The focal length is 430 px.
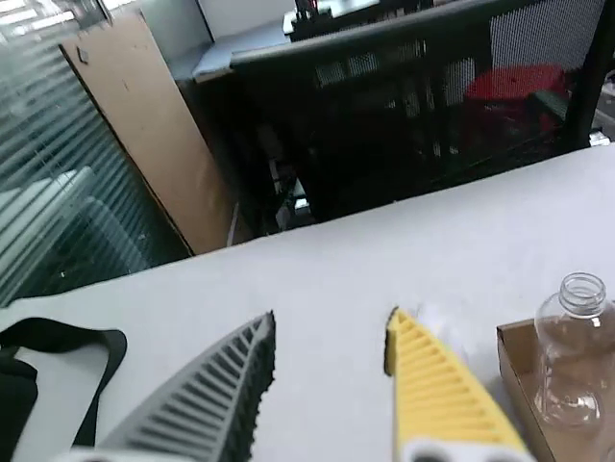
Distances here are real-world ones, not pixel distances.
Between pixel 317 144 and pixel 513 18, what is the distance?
0.284 metres

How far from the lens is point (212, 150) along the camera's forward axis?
1450mm

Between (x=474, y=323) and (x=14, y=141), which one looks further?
(x=14, y=141)

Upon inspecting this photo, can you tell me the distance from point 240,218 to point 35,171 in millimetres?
741

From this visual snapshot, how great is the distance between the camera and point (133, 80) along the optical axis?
1.054 meters

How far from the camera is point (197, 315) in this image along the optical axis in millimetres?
458

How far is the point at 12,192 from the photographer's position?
0.771 metres

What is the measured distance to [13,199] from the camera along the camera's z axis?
76.8 centimetres

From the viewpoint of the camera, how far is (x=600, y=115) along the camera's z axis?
1645 millimetres

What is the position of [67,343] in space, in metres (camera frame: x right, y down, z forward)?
(-0.264, 0.121, 0.478)

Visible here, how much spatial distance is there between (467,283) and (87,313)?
0.430 metres

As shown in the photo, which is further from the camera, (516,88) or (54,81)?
(54,81)

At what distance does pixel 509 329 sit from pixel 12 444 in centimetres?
41.7

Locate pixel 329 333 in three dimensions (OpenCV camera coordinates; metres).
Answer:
(0.019, 0.089, 0.384)

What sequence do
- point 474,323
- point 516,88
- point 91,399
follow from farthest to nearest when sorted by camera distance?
point 516,88
point 91,399
point 474,323

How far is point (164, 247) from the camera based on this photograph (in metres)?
1.131

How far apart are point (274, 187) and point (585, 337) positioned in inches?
67.90

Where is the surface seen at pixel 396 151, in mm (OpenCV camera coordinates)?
(129, -119, 635)

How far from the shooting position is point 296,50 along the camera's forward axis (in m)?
0.478

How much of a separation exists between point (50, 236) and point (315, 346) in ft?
2.232

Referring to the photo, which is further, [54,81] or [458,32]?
[54,81]

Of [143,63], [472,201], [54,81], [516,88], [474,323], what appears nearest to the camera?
[474,323]

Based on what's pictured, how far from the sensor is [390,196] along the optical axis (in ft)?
2.302
